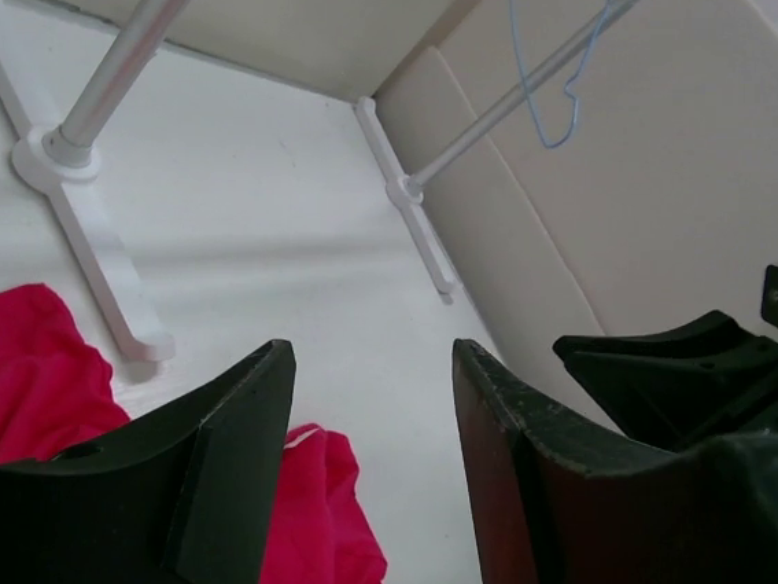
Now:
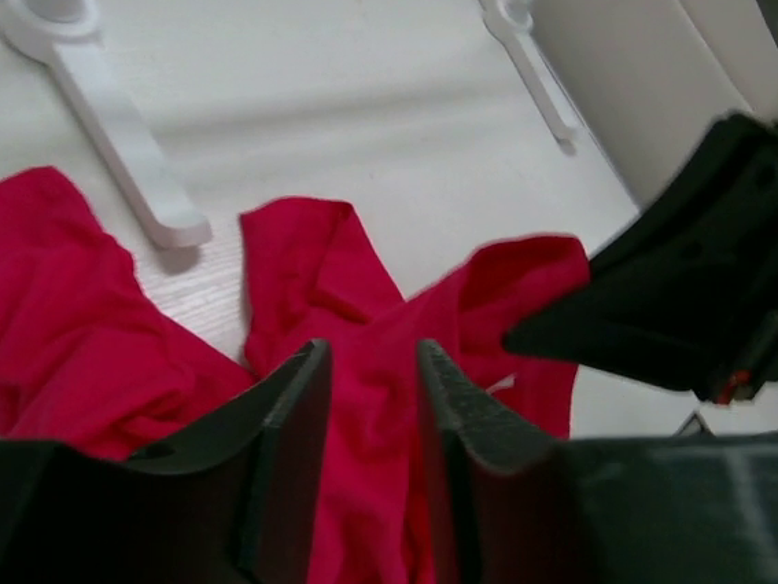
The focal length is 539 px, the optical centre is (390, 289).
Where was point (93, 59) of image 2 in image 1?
[91, 198]
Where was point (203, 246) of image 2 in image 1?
[166, 361]
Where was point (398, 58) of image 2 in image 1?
[322, 215]
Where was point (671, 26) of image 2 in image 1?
[524, 217]
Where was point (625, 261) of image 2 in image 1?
moved
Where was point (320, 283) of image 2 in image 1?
hidden
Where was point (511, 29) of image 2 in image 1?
[407, 201]
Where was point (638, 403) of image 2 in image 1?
hidden
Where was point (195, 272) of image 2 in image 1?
[154, 383]
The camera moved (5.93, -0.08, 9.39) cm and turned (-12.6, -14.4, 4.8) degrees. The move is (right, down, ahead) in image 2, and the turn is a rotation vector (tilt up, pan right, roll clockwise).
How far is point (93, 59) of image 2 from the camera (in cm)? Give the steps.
In image 1: (91, 198)
Lens distortion: small
With the camera's turn undone = (91, 198) rotated by (12.6, 14.4, -4.8) degrees = (228, 105)
Parallax in x = 228 − 93 = 135 px
Pixels from centre = 228 − 390 = -162 px
Depth = (focal length × move right − pixels from centre × move ahead) ÷ parallax = (539 × 5.93 − (-162) × 9.39) ÷ 135 = (3196.27 − (-1521.18)) ÷ 135 = 4717.45 ÷ 135 = 34.9 cm
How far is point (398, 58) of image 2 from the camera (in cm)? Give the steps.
In image 1: (322, 215)
Lens distortion: small
With the camera's turn undone = (322, 215) rotated by (12.6, 14.4, -4.8) degrees = (447, 89)
Parallax in x = 447 − 398 = 49 px
Pixels from centre = 447 − 390 = 57 px
Depth = (focal length × move right − pixels from centre × move ahead) ÷ parallax = (539 × 5.93 − 57 × 9.39) ÷ 49 = (3196.27 − 535.23) ÷ 49 = 2661.04 ÷ 49 = 54.3 cm
